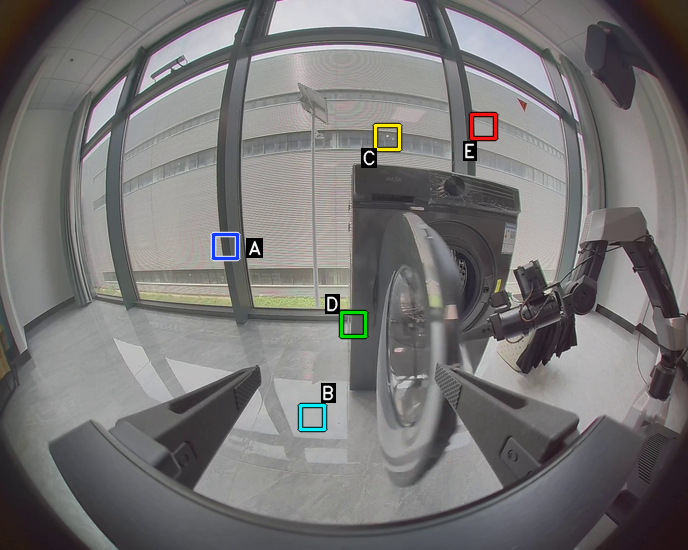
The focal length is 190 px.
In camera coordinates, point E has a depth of 88.7 centimetres.
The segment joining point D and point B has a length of 40.0 centimetres.
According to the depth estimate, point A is 101.9 centimetres from the camera.
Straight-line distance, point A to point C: 120.7 centimetres.
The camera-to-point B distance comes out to 58.2 centimetres.
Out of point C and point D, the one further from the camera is point C.
